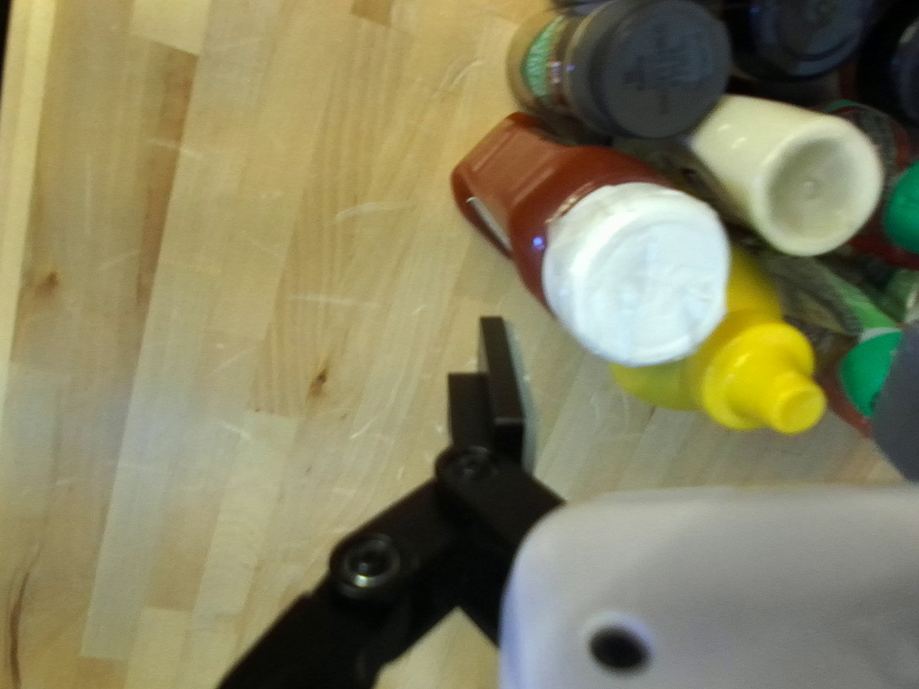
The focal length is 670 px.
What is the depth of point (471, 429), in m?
0.133
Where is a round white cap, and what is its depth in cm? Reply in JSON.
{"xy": [637, 272], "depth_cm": 18.9}
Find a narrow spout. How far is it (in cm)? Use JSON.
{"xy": [775, 370], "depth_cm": 21.4}
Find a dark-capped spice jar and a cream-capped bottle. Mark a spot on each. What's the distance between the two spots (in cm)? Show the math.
Dark-capped spice jar: at (655, 71), depth ≈ 20.4 cm
Cream-capped bottle: at (808, 178), depth ≈ 20.3 cm
Gap in the image plane ≈ 5.7 cm
Depth gap = 20.4 - 20.3 = 0.1 cm
Distance = √(gap in the image plane² + depth gap²) = √(5.7² + 0.1²) = 5.7 cm
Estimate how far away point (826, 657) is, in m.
0.066
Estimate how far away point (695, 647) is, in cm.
7.0
